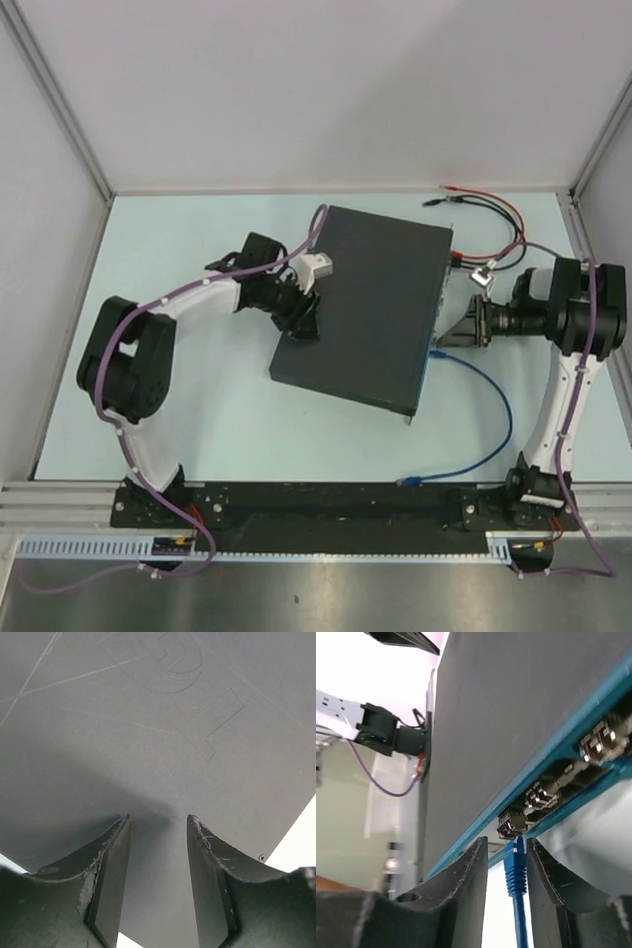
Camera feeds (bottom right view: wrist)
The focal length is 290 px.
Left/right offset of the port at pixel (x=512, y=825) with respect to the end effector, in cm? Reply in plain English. To be in line with the port at pixel (x=512, y=825), the fingertips should slide 0.3 cm to the right.
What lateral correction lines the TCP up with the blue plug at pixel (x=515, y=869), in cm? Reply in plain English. The off-center distance of the blue plug at pixel (x=515, y=869) from the gripper centerline is 0.5 cm to the right.
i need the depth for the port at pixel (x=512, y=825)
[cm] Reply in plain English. From where the picture was taken, the port at pixel (x=512, y=825) is about 13.9 cm away.
